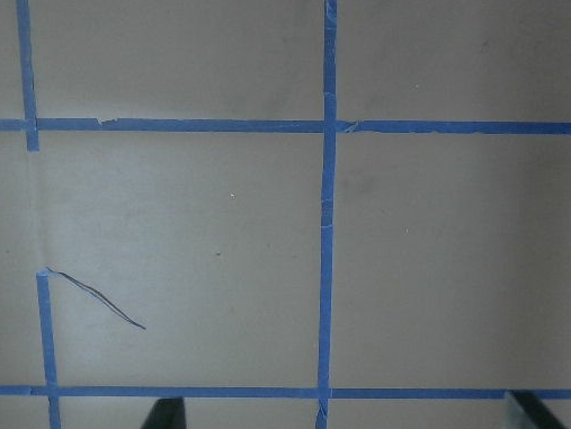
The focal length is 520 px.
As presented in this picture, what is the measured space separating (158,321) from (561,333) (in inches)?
14.18

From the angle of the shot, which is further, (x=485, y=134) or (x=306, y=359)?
(x=306, y=359)

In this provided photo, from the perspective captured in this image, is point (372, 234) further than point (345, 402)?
No

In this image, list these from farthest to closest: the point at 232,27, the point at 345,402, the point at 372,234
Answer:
the point at 345,402, the point at 372,234, the point at 232,27

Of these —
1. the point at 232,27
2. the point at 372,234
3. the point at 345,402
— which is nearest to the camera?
the point at 232,27

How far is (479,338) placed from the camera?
0.46m

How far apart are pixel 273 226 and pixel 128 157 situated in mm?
133

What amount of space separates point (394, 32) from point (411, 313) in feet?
0.78

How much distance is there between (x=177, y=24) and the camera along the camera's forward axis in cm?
41.9

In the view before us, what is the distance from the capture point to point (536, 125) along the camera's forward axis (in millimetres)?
426

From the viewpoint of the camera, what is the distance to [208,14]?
16.41 inches

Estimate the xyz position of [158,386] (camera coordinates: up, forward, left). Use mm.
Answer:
(-157, 480, 116)

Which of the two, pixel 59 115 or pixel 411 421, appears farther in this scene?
pixel 411 421

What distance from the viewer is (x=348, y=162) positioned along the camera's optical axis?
0.44 meters

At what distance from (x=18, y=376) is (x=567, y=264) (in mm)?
499

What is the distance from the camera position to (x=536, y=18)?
410 millimetres

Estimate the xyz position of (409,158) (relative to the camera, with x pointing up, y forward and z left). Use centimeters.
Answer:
(4.7, 43.4, -10.3)

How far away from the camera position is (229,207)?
1.465ft

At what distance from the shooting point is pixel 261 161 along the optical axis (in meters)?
0.44

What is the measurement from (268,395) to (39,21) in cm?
37.0

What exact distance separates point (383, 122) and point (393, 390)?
24.2 cm

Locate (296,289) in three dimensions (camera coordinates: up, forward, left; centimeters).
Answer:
(-6.6, 45.9, -1.0)

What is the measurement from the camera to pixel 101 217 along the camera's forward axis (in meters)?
0.45
